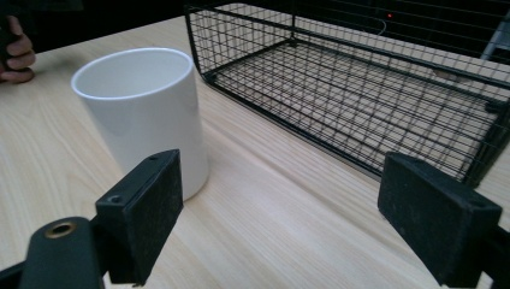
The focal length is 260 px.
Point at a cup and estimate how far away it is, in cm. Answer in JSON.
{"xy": [134, 87], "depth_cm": 20.1}
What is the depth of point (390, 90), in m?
0.335
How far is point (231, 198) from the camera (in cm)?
21.4
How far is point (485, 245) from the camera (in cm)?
6.2
